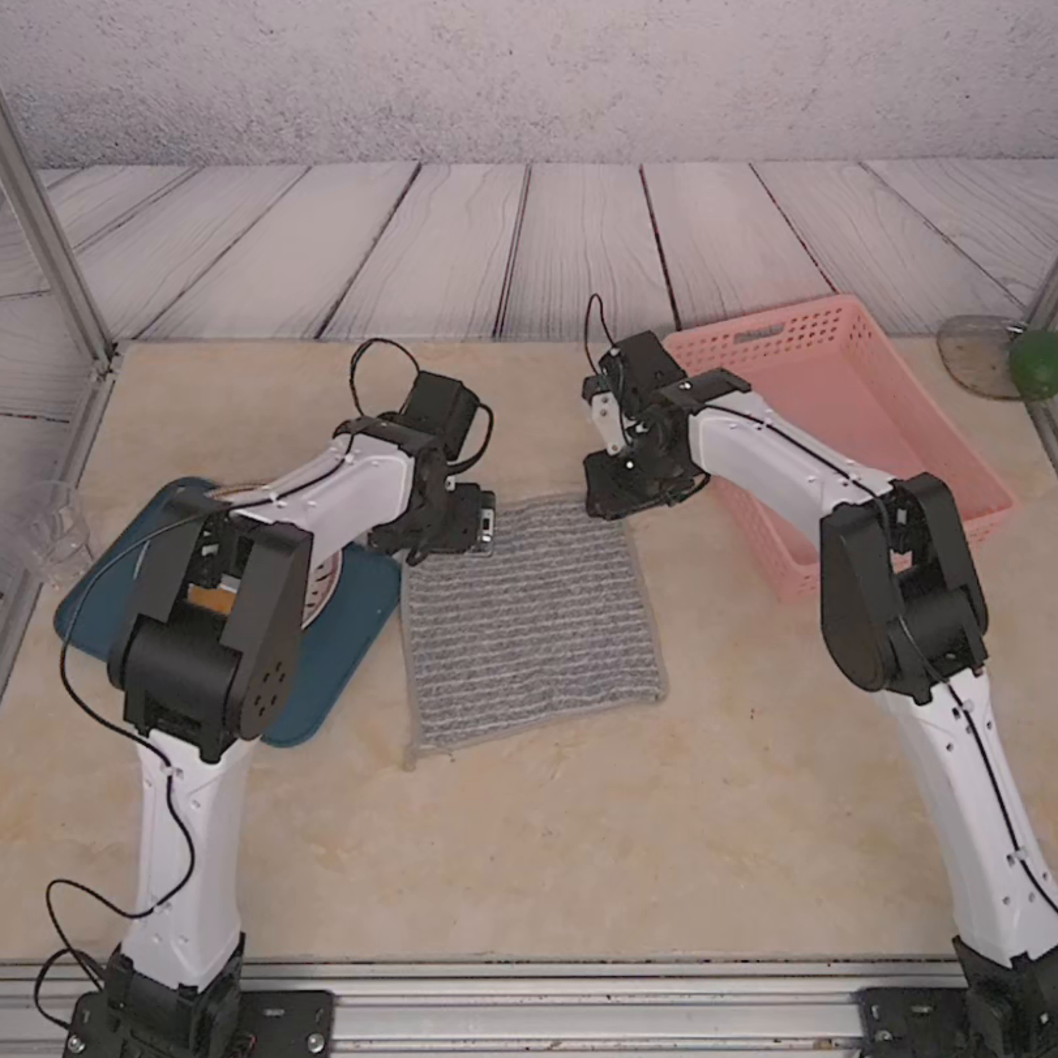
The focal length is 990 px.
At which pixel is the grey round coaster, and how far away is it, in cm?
(980, 351), 122.9 cm
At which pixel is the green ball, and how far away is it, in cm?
(1041, 363), 116.4 cm
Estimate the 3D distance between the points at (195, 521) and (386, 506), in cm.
17.9
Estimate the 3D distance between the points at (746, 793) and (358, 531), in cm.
44.4
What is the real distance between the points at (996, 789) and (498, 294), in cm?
77.0
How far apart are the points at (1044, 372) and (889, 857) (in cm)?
60.9
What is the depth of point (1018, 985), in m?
0.641
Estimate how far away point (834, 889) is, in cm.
82.1
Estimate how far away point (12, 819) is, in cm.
86.7
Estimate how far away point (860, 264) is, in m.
1.191
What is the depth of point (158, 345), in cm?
126.1
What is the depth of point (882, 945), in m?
0.798
